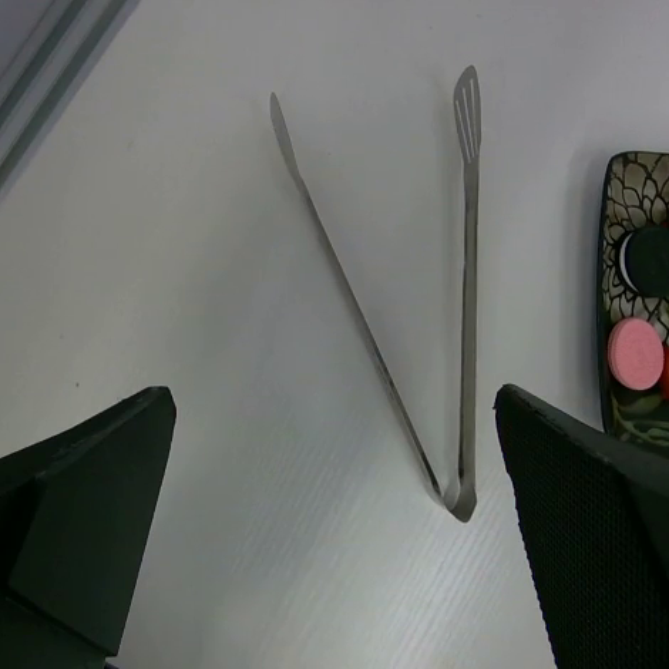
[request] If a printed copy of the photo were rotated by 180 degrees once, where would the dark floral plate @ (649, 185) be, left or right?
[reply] Left
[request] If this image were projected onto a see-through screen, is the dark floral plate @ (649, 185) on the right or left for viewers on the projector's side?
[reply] Right
